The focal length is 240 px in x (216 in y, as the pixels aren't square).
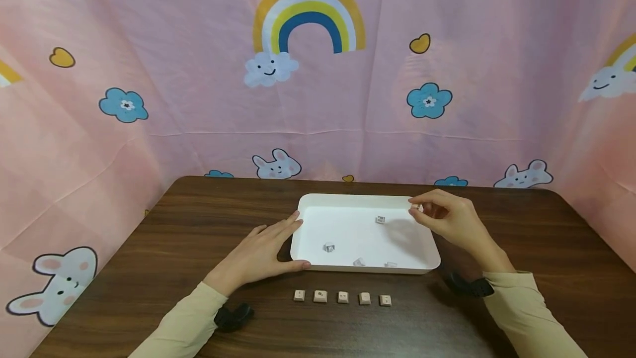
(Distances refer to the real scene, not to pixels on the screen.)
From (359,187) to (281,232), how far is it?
0.260m

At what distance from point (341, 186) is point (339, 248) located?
0.200 meters

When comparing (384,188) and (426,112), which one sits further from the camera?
(384,188)

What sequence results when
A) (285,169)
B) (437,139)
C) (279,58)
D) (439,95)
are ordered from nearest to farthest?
(279,58) → (439,95) → (437,139) → (285,169)

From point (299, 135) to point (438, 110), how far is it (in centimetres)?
29.8

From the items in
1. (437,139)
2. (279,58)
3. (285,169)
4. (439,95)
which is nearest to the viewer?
(279,58)

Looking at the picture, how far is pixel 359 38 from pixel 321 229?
15.48 inches

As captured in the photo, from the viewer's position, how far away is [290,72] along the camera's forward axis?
438mm

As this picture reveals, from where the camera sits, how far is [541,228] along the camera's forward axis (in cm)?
52.6

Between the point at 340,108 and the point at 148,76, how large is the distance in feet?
1.264

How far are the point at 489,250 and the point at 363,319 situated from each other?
0.753 ft

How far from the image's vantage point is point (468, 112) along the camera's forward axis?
48.4cm

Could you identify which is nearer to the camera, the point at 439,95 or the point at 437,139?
the point at 439,95

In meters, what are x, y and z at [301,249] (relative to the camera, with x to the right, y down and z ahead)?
(-0.050, 0.155, 0.465)

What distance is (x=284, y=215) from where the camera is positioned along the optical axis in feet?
1.797

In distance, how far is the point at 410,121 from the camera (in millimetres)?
506

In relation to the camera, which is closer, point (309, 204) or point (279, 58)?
point (279, 58)

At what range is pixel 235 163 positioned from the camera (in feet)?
2.038

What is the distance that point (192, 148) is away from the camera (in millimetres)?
591

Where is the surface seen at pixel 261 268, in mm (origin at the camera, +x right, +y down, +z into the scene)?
(-104, 157, 377)

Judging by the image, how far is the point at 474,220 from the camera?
36.8 centimetres

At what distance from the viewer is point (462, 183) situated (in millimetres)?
624

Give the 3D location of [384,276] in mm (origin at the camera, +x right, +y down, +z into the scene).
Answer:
(103, 198, 432)
